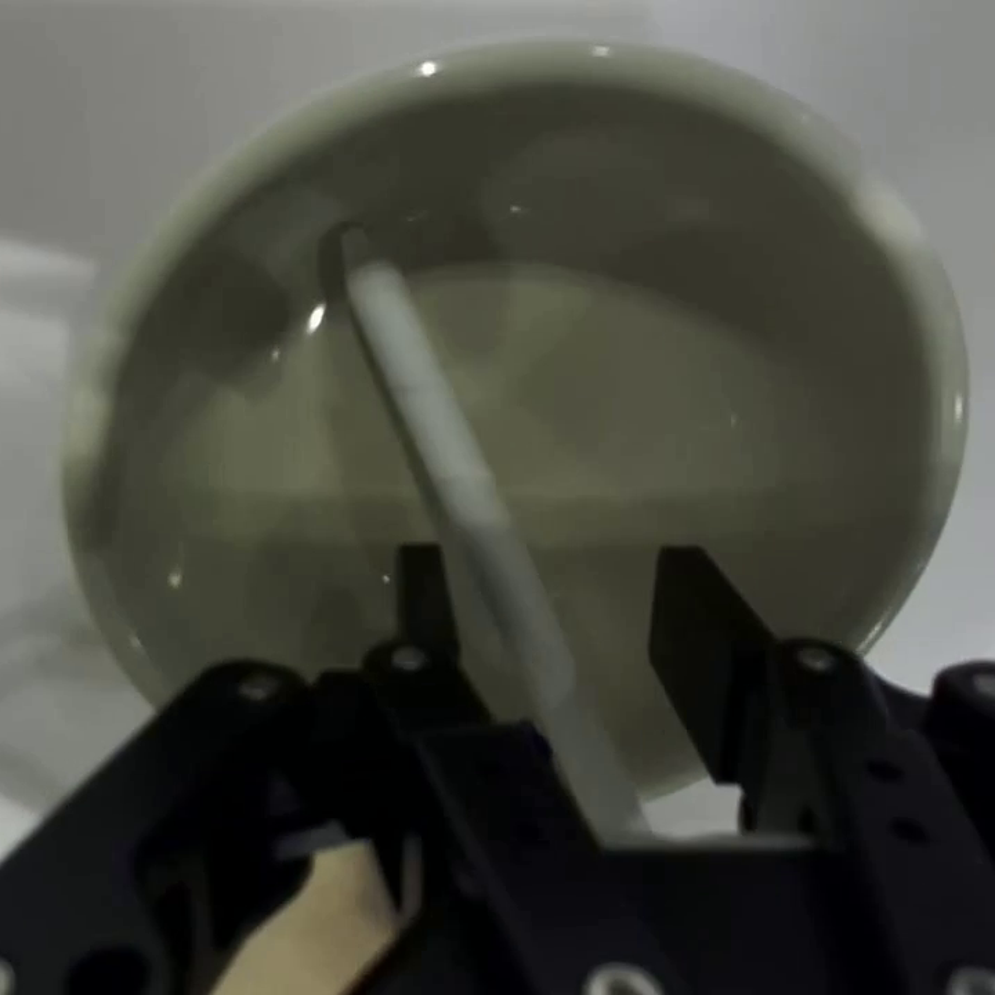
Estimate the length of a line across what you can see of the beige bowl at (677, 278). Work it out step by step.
Actual span ≈ 13.2 cm
Edge pixels: (104, 317), (955, 480)
Span in pixels = √((955 - 104)² + (480 - 317)²) = 866 px
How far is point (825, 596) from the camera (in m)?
0.17
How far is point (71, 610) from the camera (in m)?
0.24
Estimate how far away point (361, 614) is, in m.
0.22
